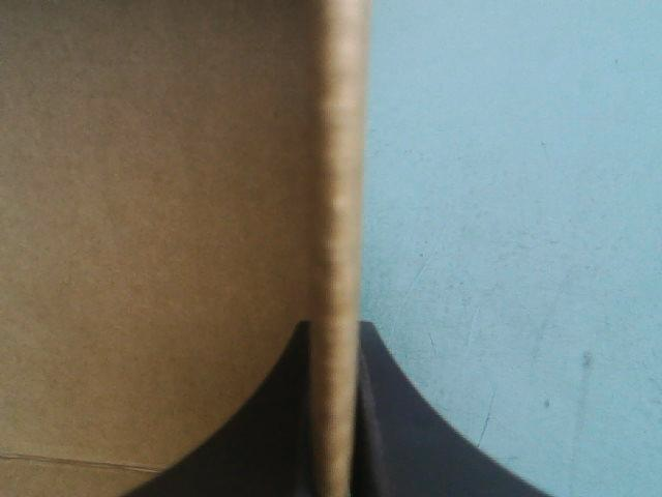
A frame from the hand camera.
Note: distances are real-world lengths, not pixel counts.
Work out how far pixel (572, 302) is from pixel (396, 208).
About 0.128 meters.
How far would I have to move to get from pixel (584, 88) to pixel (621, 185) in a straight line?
About 0.076 meters.
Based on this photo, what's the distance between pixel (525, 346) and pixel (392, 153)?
About 0.154 meters.
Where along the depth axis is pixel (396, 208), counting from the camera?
About 0.352 meters.
